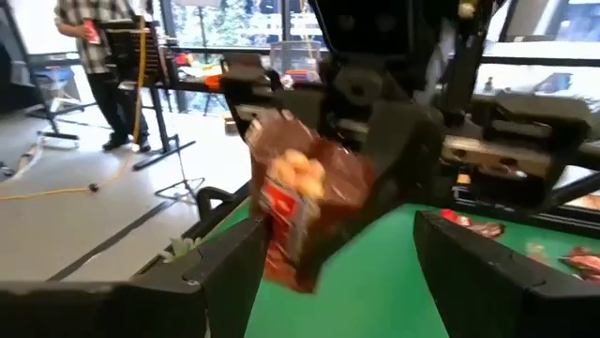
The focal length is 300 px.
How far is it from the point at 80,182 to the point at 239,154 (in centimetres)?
134.1

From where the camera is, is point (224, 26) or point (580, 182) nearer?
point (580, 182)

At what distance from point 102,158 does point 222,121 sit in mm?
1300

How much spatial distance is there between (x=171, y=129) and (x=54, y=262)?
5.349ft

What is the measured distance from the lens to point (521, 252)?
0.46 meters

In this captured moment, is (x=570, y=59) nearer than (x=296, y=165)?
No

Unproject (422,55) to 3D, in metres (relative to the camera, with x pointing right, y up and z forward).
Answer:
(0.059, 0.057, 0.149)

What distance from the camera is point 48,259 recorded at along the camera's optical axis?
1663mm

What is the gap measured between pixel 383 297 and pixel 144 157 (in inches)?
117.73

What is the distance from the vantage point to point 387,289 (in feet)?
1.31

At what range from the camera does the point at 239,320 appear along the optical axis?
7.9 cm

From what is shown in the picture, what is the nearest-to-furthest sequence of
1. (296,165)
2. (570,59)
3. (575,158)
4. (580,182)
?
(296,165) < (575,158) < (580,182) < (570,59)

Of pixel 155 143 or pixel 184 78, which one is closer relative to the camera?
pixel 184 78

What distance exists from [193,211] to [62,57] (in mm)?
2684

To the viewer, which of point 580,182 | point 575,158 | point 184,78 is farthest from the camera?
point 184,78

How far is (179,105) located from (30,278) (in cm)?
264.9

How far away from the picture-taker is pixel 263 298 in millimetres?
390

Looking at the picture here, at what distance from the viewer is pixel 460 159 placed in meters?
0.14

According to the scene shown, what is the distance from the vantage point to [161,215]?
2.05 meters

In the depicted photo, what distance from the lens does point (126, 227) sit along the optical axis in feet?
6.33

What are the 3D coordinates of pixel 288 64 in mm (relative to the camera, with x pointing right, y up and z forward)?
(-104, 779, 2197)

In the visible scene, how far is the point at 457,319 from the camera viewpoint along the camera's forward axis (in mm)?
78

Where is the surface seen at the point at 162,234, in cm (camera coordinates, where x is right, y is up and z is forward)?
(-86.4, -38.4, 186.5)
